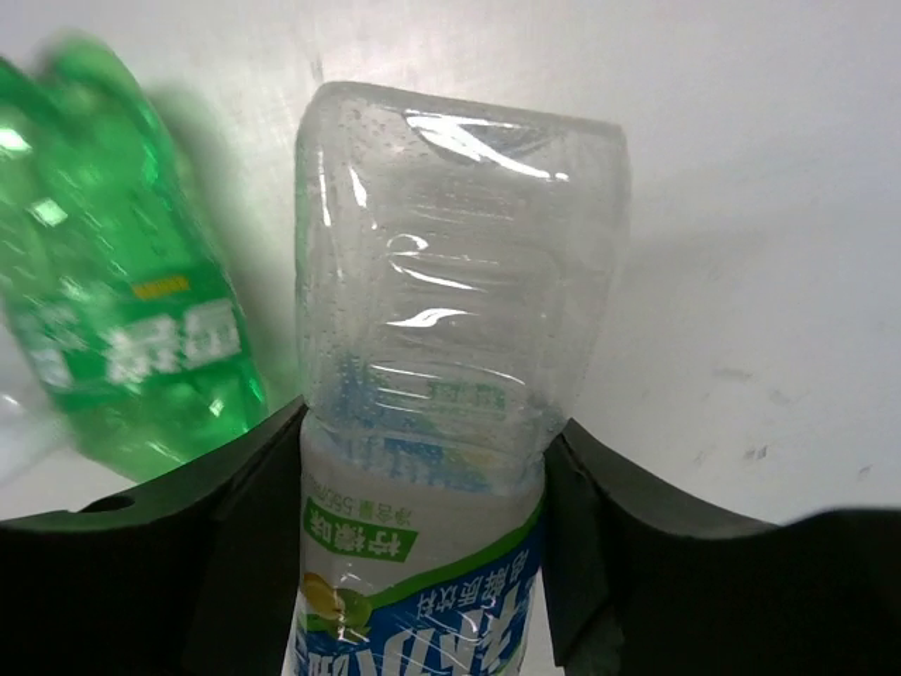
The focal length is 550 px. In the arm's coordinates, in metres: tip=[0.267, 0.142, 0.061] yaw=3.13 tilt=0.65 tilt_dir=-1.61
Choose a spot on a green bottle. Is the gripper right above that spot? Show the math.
Green bottle: pixel (127, 338)
Going straight down, the gripper lands at: (427, 407)
Offset right in the picture: about -0.077 m
Offset up in the picture: about 0.020 m
Picture right, in the arm's axes = (cos(yaw), sin(yaw)) = (cos(3.13), sin(3.13)) = (-1.000, 0.012)
Picture up, in the arm's axes = (-sin(yaw), cos(yaw)) = (-0.012, -1.000)
Move = offset right * picture right + offset up * picture up = -0.077 * (-1.000, 0.012) + 0.020 * (-0.012, -1.000) = (0.077, -0.021) m
New position = tip + move = (0.267, 0.142) + (0.077, -0.021) = (0.344, 0.121) m
Length of the move = sqrt(0.077^2 + (-0.021)^2) = 0.080 m
Lined up (within 0.02 m)? 0.080 >= 0.02, so no
